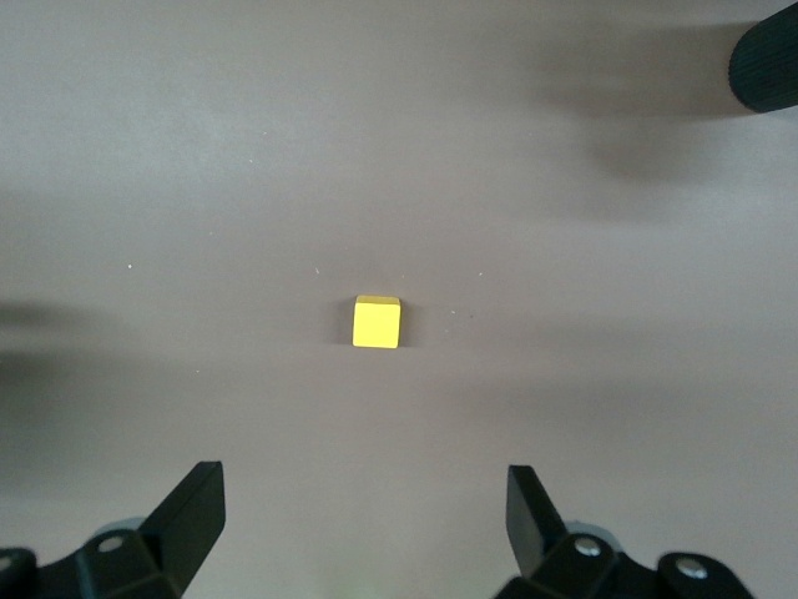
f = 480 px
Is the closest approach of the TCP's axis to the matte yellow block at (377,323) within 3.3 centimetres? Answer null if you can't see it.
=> yes
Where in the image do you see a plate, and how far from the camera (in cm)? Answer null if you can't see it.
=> null
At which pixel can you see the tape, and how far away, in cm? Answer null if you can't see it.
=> null
